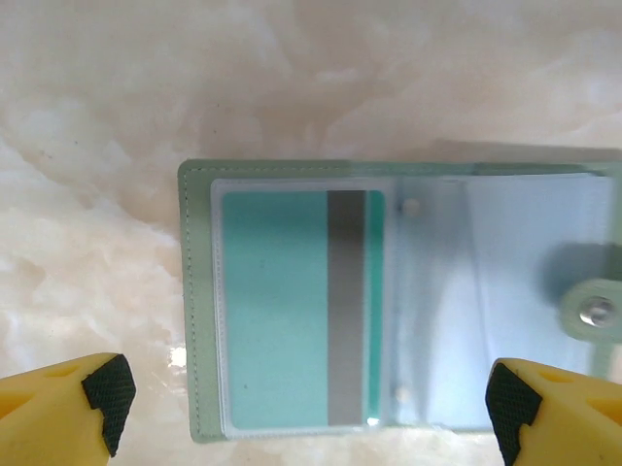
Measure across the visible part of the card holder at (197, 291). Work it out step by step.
Real size ≈ 10.0 cm
Opposite edges: (399, 163), (407, 426)
Size in the image = √((407 − 399)² + (426 − 163)²) = 263 px
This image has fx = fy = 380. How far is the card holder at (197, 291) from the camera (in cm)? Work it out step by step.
Depth = focal length × real size / size in the image = 380 × 10.0 / 263 = 14.4 cm
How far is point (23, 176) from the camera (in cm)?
14.0
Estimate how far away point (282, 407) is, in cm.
14.1
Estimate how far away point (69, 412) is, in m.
0.072
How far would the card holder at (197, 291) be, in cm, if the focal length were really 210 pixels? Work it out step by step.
Depth = focal length × real size / size in the image = 210 × 10.0 / 263 = 8.0 cm
